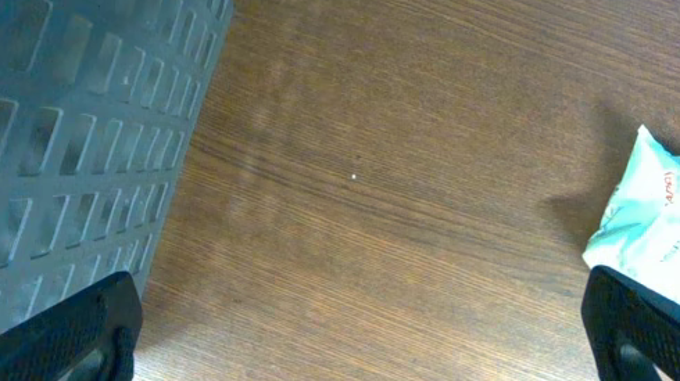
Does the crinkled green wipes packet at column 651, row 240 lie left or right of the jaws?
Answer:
right
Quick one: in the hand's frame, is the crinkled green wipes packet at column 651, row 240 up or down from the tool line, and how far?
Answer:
12.5 cm down.
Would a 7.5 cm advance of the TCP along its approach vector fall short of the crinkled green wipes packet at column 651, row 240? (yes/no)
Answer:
Yes.
